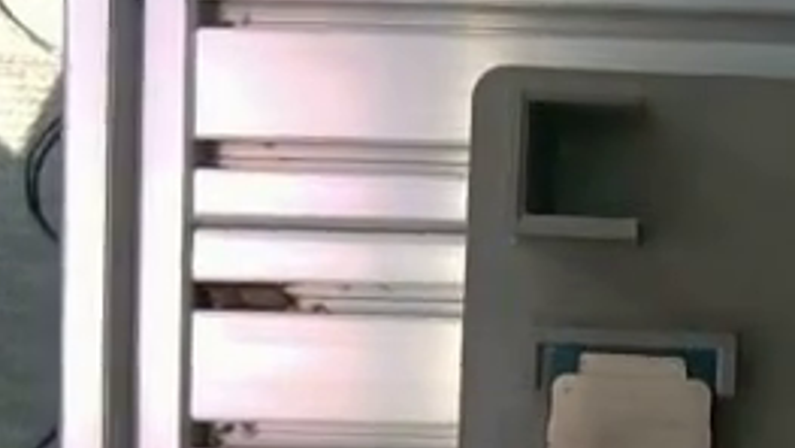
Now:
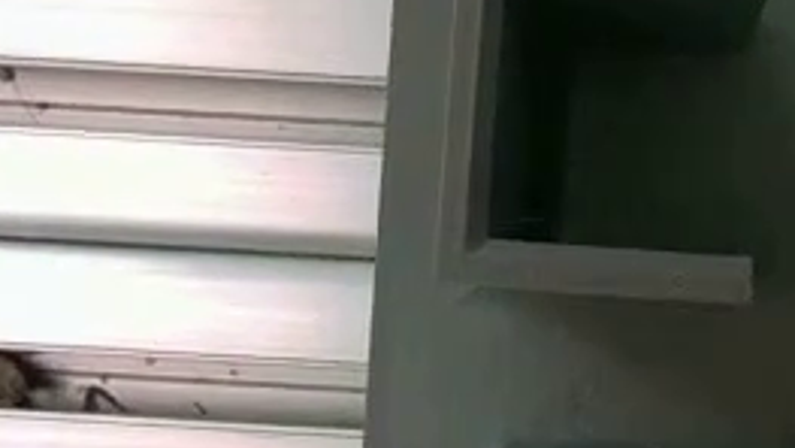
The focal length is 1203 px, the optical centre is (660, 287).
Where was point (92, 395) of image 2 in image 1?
[316, 306]
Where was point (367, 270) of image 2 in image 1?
[460, 237]
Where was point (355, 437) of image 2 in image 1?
[456, 319]
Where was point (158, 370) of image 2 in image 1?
[351, 292]
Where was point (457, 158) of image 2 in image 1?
[510, 182]
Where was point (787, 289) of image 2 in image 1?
[667, 238]
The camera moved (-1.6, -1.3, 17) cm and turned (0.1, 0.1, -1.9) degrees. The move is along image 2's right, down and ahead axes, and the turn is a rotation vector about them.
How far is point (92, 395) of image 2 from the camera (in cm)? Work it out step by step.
In image 1: (316, 306)
Lens distortion: small
Corrected for the turn = (316, 306) rotated by (-0.1, -0.1, 1.9) degrees = (313, 297)
Disparity in x = 313 - 92 = 221 px
Pixels from centre = 313 - 660 = -347 px
Depth = (focal length · move right - pixels from centre · move ahead) / disparity = (1203 · (-1.6) - (-347) · 17) / 221 = (-1924.8 - (-5899)) / 221 = 3974.2 / 221 = 18.0 cm
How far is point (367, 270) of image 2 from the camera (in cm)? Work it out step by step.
In image 1: (460, 237)
Lens distortion: small
Corrected for the turn = (460, 237) rotated by (-0.1, -0.1, 1.9) degrees = (460, 232)
Disparity in x = 460 - 367 = 93 px
Pixels from centre = 460 - 660 = -200 px
Depth = (focal length · move right - pixels from centre · move ahead) / disparity = (1203 · (-1.6) - (-200) · 17) / 93 = (-1924.8 - (-3400)) / 93 = 1475.2 / 93 = 15.9 cm
